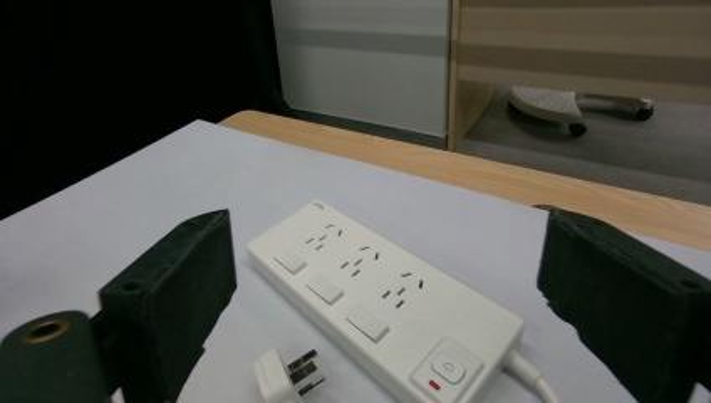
**Guess how far the point at [534, 54] is from the lens. I need it in meters. No need to be exact. Answer in JSON.**
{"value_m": 1.3}

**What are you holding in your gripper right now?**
I'm not holding anything; my gripper is open and empty.

**I'd like to know the distance between the spot at [378, 294] and the point at [420, 61]. I need it in meters. No need to be exact. Answer in JSON.**
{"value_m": 1.4}

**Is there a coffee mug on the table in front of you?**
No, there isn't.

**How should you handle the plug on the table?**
Grip it by its white plastic body rather than its metal prongs, and don't pull on any cord.

**How far is the spot at [378, 294] from where the picture was taken? I need it in meters. No need to be exact. Answer in JSON.**
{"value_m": 0.3}

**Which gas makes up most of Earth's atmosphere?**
Nitrogen

**Which is nearest the camera out of the point at [66, 202] and the point at [420, 61]? Answer in JSON.**
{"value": "point at [66, 202]"}

